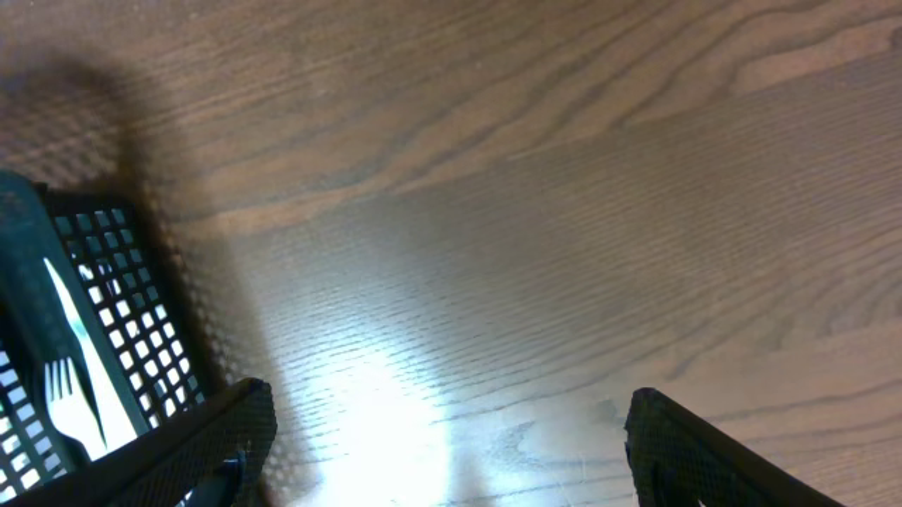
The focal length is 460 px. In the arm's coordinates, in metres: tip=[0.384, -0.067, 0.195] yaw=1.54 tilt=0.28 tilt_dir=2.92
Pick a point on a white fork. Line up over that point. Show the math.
White fork: pixel (73, 420)
Where the gripper would land: (432, 256)
Offset right in the picture: about -0.237 m
Offset up in the picture: about -0.107 m
Picture right, in the arm's axes = (cos(yaw), sin(yaw)) = (cos(1.54), sin(1.54)) = (0.031, 1.000)
Picture up, in the arm's axes = (-sin(yaw), cos(yaw)) = (-1.000, 0.031)
Move = offset right * picture right + offset up * picture up = -0.237 * (0.031, 1.000) + (-0.107) * (-1.000, 0.031) = (0.100, -0.240) m
Target = tip + move = (0.384, -0.067) + (0.100, -0.240) = (0.484, -0.307) m
Distance to move = sqrt(0.100^2 + (-0.240)^2) = 0.260 m
Lined up before moving (within 0.02 m)? 0.260 >= 0.02, so no
